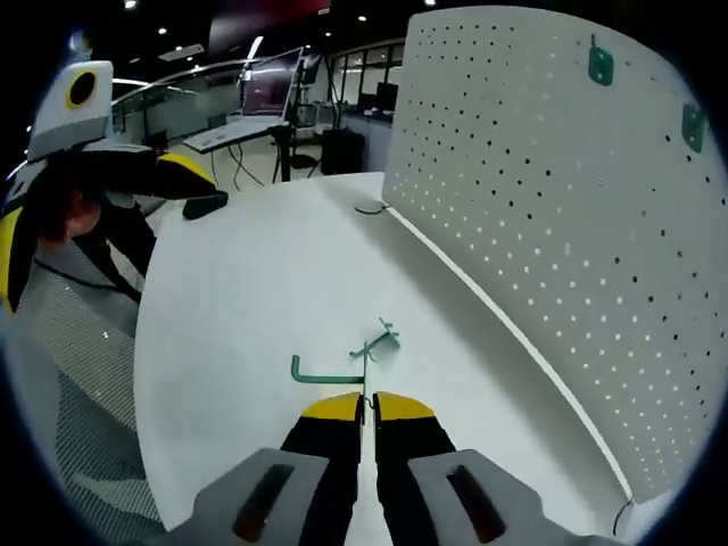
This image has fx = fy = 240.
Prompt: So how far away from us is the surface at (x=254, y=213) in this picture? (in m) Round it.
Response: Around 0.38 metres.

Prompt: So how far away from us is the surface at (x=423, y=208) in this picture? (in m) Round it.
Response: Around 0.34 metres.

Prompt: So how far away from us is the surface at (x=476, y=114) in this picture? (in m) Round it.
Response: Around 0.21 metres.

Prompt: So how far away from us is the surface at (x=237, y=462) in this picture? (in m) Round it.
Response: Around 0.13 metres.

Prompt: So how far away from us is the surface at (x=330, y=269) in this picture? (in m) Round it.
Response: Around 0.30 metres.

